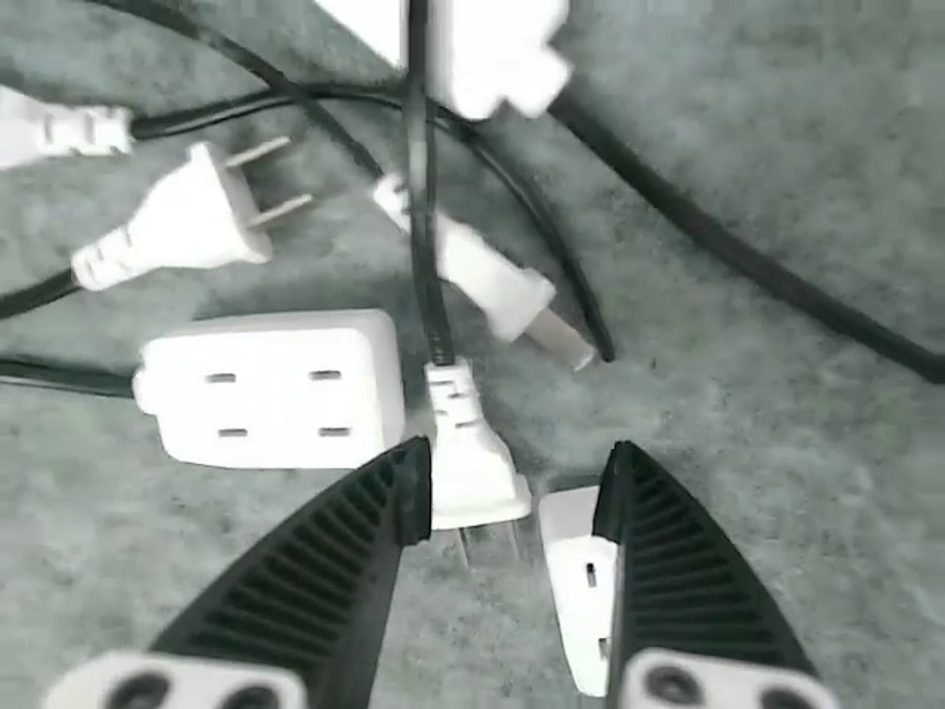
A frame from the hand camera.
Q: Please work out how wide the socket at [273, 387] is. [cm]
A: 3.4 cm.
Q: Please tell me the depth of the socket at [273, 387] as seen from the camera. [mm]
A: 142 mm.
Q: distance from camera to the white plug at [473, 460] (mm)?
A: 157 mm.
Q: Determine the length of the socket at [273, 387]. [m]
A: 0.057 m.
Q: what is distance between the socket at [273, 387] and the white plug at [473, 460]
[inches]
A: 1.9 in.
